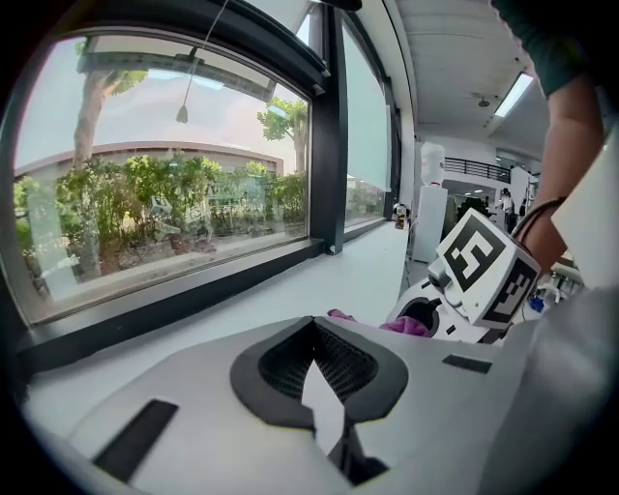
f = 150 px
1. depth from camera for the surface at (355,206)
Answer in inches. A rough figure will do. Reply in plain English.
Seen from the camera, the surface at (355,206) lies at a depth of 38 in.
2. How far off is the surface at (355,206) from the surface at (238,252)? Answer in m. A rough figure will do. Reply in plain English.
The estimated distance from the surface at (355,206) to the surface at (238,252) is 0.83 m.
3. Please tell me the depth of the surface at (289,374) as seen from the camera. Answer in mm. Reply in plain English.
The camera sees the surface at (289,374) at a depth of 72 mm.
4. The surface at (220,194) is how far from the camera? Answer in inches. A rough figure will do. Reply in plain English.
Measured from the camera, the surface at (220,194) is 12 in away.
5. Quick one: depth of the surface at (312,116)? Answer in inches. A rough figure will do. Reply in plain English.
From the lens, the surface at (312,116) is about 18 in away.
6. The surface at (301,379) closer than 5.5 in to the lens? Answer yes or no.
yes
